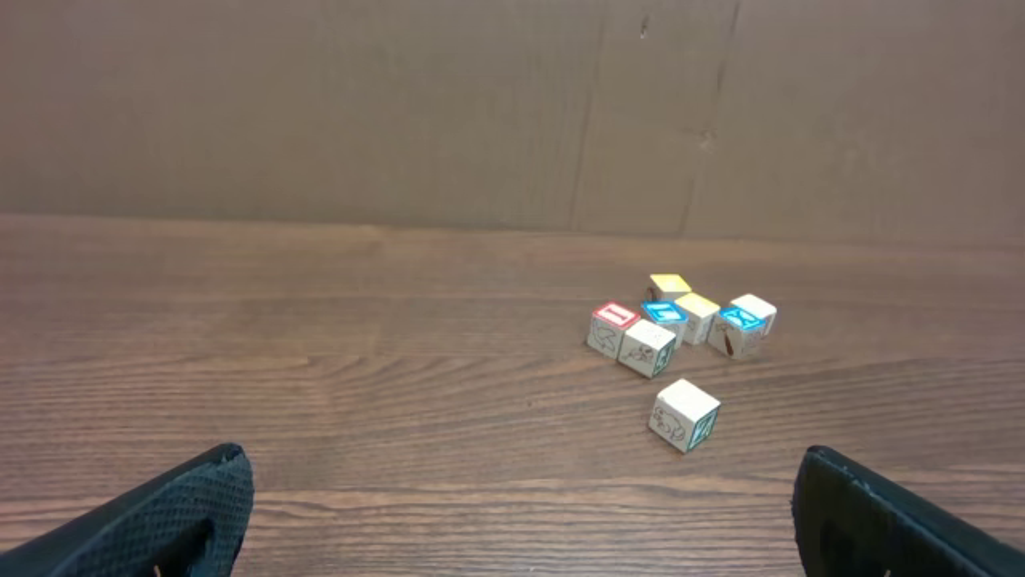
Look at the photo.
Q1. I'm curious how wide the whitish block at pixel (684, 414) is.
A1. 4.3 cm.

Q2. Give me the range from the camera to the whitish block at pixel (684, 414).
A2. 32.7 cm.

